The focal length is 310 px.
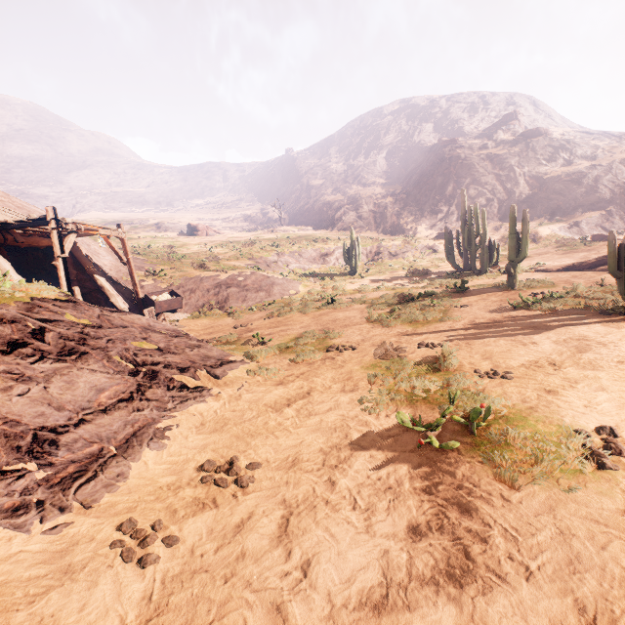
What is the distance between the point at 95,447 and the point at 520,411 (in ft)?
19.7

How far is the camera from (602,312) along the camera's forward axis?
876cm

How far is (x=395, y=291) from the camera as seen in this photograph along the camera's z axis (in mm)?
16953

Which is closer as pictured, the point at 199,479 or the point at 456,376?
the point at 199,479

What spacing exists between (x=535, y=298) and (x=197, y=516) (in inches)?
463

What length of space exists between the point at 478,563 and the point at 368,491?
1.17 meters

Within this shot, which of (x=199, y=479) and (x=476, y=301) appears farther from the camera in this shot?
(x=476, y=301)

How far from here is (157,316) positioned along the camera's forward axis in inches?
611

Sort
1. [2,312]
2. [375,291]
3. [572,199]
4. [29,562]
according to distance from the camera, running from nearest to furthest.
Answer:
[29,562] < [2,312] < [375,291] < [572,199]

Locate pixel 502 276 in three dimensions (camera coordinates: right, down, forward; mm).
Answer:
(10589, -1987, 17422)

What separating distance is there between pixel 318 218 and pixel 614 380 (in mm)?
63202

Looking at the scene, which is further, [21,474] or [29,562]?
[21,474]

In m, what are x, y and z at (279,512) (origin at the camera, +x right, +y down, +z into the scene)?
(-0.35, 2.15, 3.36)

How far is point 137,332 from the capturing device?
6688 mm

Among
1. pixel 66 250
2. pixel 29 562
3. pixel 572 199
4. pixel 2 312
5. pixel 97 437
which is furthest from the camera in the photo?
pixel 572 199

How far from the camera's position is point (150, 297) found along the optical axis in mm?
15398

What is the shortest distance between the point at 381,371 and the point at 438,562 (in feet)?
13.9

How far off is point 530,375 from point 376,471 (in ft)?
12.6

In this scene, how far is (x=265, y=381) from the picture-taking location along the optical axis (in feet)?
22.3

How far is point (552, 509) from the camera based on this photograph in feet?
9.83

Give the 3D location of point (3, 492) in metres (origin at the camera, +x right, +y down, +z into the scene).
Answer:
(-3.19, 1.86, 3.22)

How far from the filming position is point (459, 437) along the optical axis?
4227mm

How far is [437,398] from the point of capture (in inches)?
208
